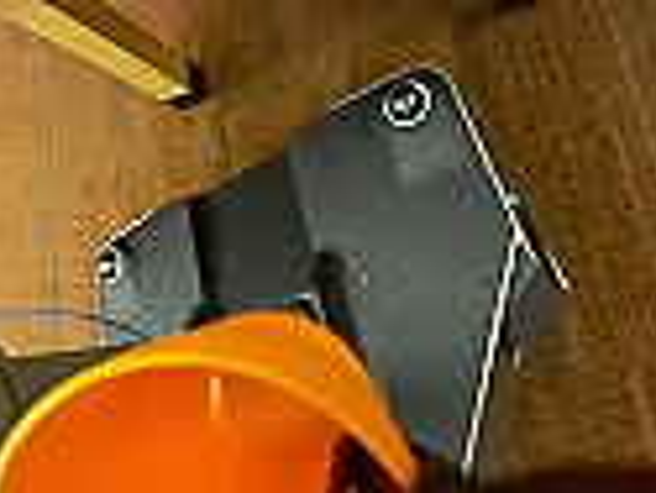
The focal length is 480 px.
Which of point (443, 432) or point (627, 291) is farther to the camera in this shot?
point (627, 291)

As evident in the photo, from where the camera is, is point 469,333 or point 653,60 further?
point 653,60

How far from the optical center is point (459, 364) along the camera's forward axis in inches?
19.12

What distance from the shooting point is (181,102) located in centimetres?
109.1

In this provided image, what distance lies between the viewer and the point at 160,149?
3.652 feet

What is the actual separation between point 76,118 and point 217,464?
1.343 meters

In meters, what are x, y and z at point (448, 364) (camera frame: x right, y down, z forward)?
(0.122, 0.121, 0.490)

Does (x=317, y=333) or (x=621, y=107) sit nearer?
(x=317, y=333)

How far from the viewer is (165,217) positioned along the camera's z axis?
734 millimetres

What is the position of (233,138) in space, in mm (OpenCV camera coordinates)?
(-206, -234, 1021)

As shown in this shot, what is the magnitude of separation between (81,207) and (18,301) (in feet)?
1.223

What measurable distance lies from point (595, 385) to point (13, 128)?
5.298 feet

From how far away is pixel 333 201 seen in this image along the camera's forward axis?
1.940ft

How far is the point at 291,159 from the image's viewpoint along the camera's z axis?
63.6 cm

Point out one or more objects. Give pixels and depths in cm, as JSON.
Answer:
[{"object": "small orange bowl", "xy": [207, 422], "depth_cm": 17.4}]

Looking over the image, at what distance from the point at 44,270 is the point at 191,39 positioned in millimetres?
746

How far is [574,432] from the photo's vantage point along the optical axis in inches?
27.72

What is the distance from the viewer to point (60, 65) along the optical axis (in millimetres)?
1316
